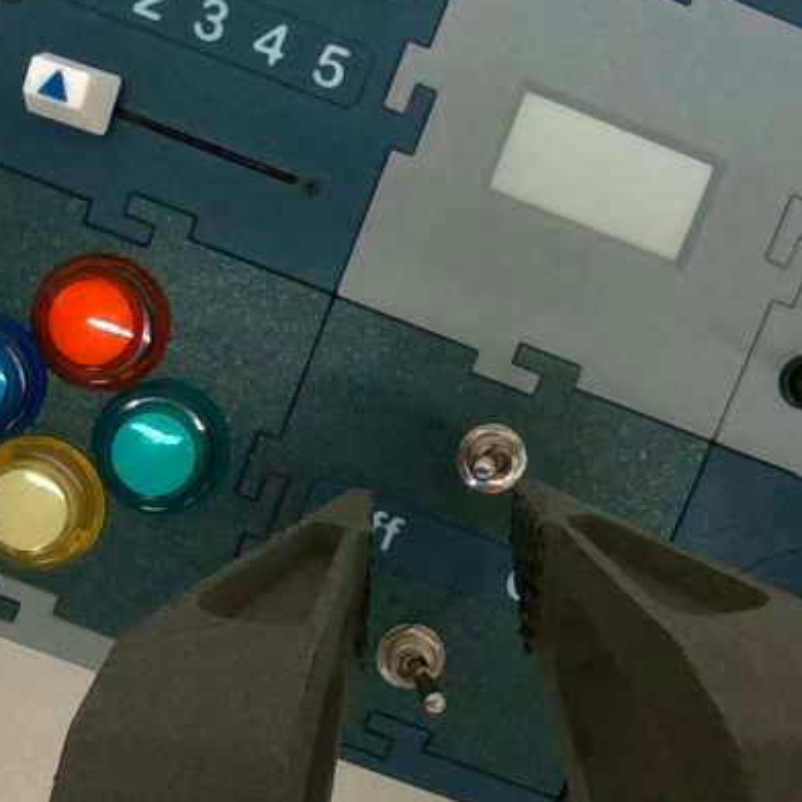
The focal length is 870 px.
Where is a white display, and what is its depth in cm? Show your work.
Location: (604, 174)
Edge pixels: (506, 139), (694, 215)
Span in pixels = √((694 − 506)² + (215 − 139)²) = 203 px
True span ≈ 4.9 cm
Distance = focal length × true span ÷ span in pixels = 870 × 4.9 ÷ 203 = 21.0 cm
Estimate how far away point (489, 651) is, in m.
0.22
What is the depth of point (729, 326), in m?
0.21
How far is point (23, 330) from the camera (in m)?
0.21
